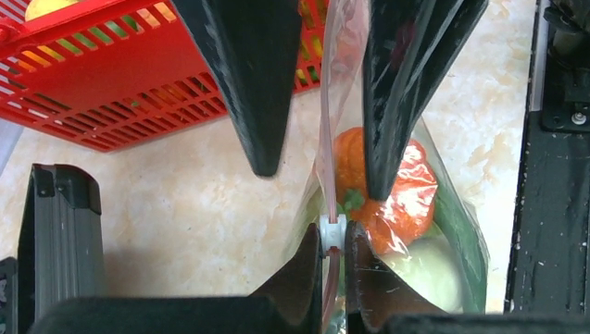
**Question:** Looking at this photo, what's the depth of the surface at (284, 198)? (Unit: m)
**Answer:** 0.473 meters.

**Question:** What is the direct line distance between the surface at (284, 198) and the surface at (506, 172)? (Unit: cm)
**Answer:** 24.6 centimeters.

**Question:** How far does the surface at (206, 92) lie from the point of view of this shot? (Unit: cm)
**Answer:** 47.2 centimeters.

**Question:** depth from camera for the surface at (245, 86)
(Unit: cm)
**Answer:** 12.7 centimeters.

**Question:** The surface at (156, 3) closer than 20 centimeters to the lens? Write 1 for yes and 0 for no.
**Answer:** 0

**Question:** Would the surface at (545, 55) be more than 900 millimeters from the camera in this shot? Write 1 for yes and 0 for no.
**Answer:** 0

